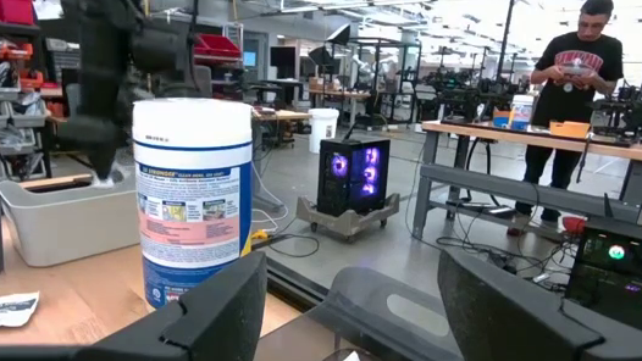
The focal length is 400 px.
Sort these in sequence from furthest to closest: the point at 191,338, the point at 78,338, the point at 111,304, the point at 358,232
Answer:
the point at 358,232 → the point at 111,304 → the point at 78,338 → the point at 191,338

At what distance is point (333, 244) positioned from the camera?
2756 millimetres

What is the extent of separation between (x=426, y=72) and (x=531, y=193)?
3.431 m

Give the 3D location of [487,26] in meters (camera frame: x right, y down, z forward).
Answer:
(2.066, -1.914, 5.022)

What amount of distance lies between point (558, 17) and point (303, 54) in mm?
2954

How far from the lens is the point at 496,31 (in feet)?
16.398

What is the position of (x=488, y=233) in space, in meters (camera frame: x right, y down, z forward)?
(1.314, 0.419, 3.112)

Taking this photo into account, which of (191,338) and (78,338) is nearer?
(191,338)

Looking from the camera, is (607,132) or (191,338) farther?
(607,132)

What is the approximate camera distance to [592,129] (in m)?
1.964

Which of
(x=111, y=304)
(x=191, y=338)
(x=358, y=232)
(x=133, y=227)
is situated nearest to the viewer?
(x=191, y=338)

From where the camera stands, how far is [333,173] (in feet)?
9.246

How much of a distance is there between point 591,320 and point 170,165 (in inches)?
13.02

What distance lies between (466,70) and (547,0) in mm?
1037

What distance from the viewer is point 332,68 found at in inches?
202.80

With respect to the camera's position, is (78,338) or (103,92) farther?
(103,92)

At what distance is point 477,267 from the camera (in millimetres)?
90

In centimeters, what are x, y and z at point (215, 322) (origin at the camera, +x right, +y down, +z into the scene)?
(-1.8, 2.4, 6.6)

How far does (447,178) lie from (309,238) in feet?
3.394

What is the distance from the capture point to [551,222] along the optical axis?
2833mm

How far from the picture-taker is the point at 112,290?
17.58 inches

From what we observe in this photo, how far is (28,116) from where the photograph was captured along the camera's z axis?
2.272 metres

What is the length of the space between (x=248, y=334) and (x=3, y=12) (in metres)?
2.908
